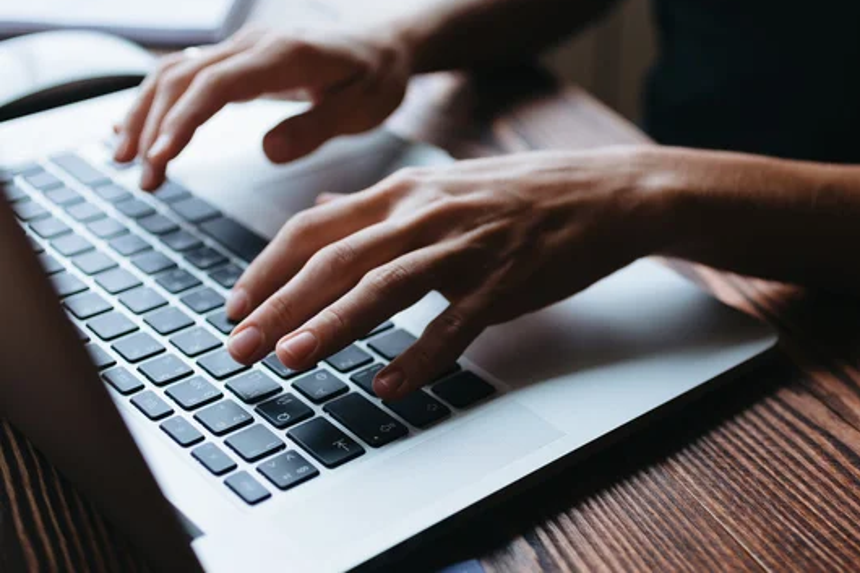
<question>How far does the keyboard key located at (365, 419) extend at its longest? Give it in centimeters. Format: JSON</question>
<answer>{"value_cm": 2.6}</answer>
